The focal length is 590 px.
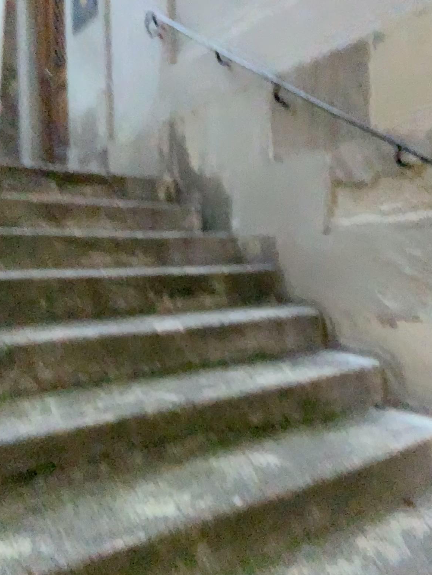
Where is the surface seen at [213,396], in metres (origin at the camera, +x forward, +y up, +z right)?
(1.71, -0.31, -0.01)

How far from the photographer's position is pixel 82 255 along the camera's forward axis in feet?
8.00

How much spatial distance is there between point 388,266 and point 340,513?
3.03ft

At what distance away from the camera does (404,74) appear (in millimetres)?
2033

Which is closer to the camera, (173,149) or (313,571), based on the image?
(313,571)

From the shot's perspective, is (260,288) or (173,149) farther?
(173,149)

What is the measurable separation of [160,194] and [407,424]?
180 centimetres

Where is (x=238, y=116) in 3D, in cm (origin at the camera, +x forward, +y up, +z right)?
(284, 82, 11)

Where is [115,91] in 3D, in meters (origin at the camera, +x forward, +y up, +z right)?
(3.85, 1.28, -0.65)

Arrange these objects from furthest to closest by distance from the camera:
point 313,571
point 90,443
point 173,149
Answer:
point 173,149
point 90,443
point 313,571

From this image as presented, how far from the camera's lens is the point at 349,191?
2276 millimetres

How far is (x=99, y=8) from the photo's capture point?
165 inches

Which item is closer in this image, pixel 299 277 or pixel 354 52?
pixel 354 52

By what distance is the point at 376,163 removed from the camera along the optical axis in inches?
85.0

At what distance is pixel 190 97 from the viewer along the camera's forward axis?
3178 millimetres

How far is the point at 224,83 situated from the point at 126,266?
1.11m

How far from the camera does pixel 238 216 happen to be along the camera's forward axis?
9.46 ft

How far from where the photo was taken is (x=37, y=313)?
6.37 ft

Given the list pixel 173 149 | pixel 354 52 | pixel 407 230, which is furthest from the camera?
pixel 173 149

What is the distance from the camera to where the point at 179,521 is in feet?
4.31

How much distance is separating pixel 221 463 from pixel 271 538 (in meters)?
0.24

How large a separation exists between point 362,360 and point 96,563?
4.40ft

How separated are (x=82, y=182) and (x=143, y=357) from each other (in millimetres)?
1491
